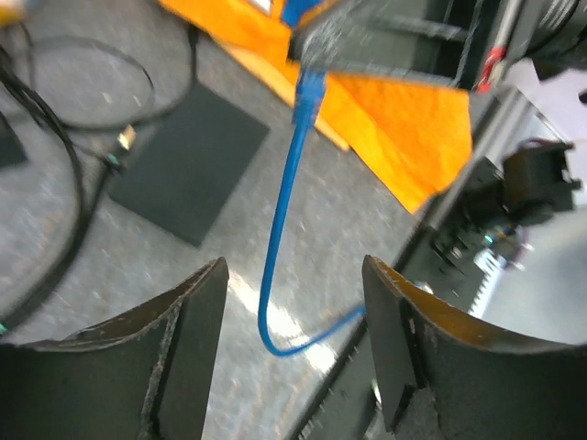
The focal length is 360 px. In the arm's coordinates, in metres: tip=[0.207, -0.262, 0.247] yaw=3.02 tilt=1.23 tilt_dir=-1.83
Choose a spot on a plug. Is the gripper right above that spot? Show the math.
Plug: at (311, 89)
Spot straight below the gripper: (213, 312)
Gap right in the picture: about 0.006 m
Gap up in the picture: about 0.085 m
Picture right, in the arm's axes = (cos(yaw), sin(yaw)) = (cos(3.02), sin(3.02)) = (-0.993, 0.121)
Picture up, in the arm's axes = (-sin(yaw), cos(yaw)) = (-0.121, -0.993)
Move = gap right * picture right + gap up * picture up = 0.006 * (-0.993, 0.121) + 0.085 * (-0.121, -0.993) = (-0.016, -0.084) m
New position = tip + move = (0.207, -0.262) + (-0.016, -0.084) = (0.191, -0.346) m
Distance to move = sqrt((-0.016)^2 + (-0.084)^2) = 0.086 m
Lined up (within 0.02 m)? 0.086 >= 0.02, so no
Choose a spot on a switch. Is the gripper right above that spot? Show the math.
Switch: at (188, 165)
Spot straight below the gripper: (213, 312)
Gap right in the picture: about -0.040 m
Gap up in the picture: about 0.142 m
Picture right, in the arm's axes = (cos(yaw), sin(yaw)) = (cos(3.02), sin(3.02)) = (-0.993, 0.121)
Picture up, in the arm's axes = (-sin(yaw), cos(yaw)) = (-0.121, -0.993)
Move = gap right * picture right + gap up * picture up = -0.040 * (-0.993, 0.121) + 0.142 * (-0.121, -0.993) = (0.023, -0.146) m
New position = tip + move = (0.207, -0.262) + (0.023, -0.146) = (0.230, -0.408) m
Distance to move = sqrt(0.023^2 + (-0.146)^2) = 0.148 m
Lined up (within 0.02 m)? 0.148 >= 0.02, so no
